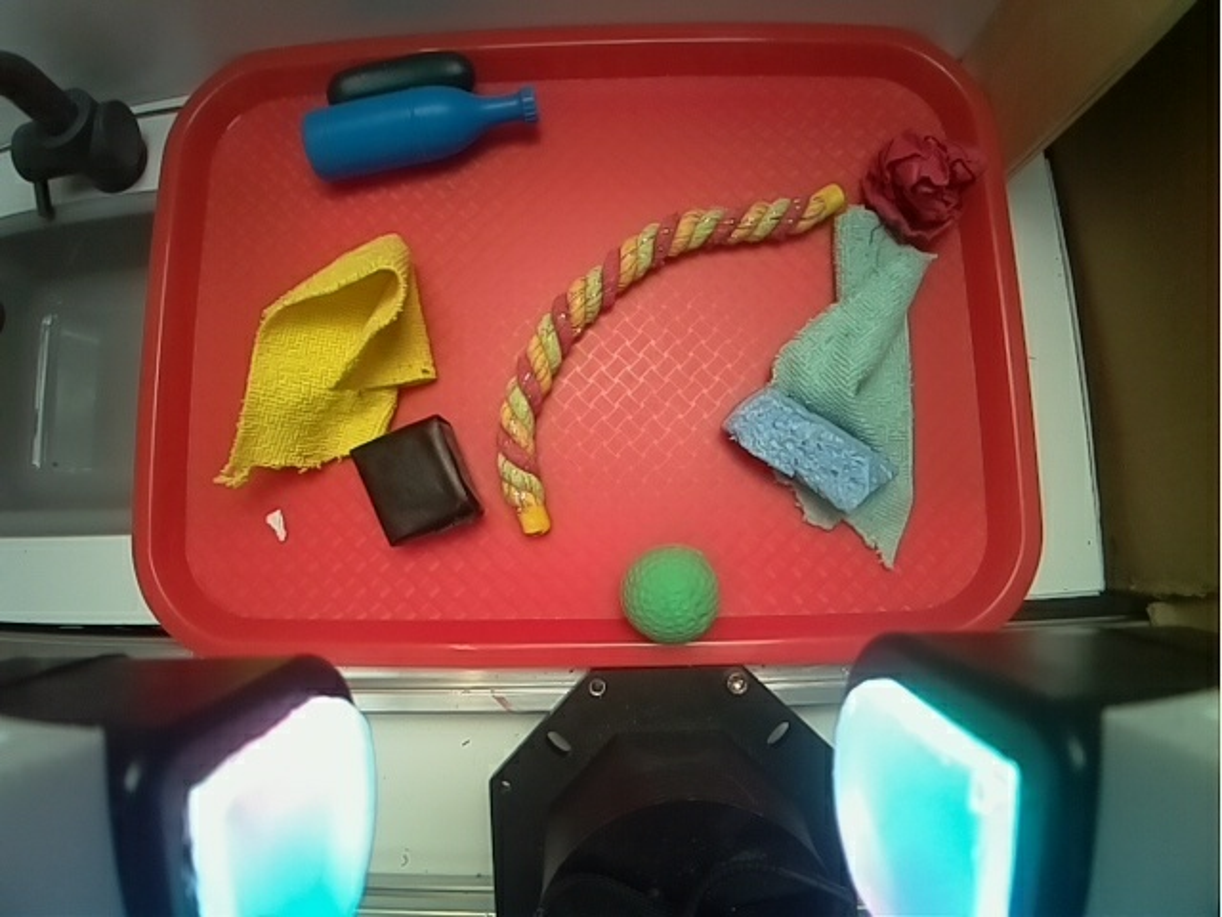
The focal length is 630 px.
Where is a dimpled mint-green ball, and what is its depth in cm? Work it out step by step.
Position in the image: (669, 595)
Opposite edges: (621, 594), (718, 594)
Apparent span = 718 − 621 = 97 px
Real span ≈ 3.9 cm
Distance = focal length × real span / apparent span = 630 × 3.9 / 97 = 25.3 cm
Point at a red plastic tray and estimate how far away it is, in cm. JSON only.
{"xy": [193, 287], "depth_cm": 29.9}
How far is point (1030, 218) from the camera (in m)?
0.307
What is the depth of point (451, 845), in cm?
28.3
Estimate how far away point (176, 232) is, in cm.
29.2
